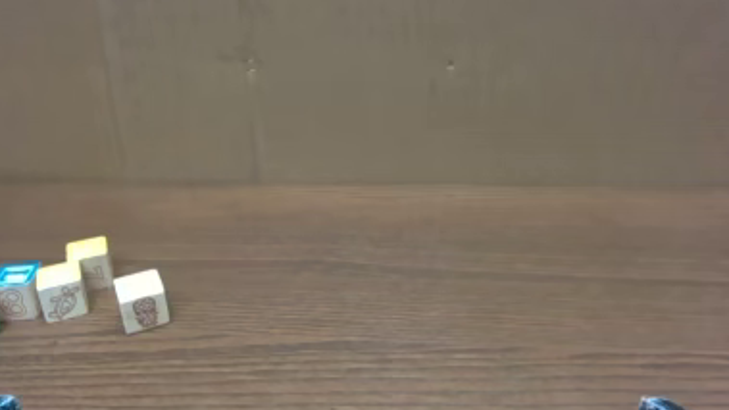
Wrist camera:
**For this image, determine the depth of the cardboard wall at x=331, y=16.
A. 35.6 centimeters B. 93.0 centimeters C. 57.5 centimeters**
C.

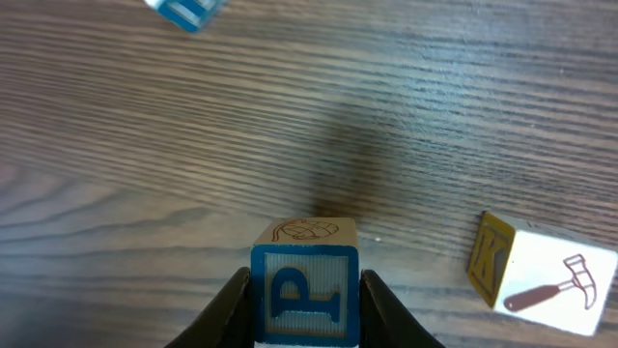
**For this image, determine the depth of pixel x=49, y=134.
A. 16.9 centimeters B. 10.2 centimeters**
A.

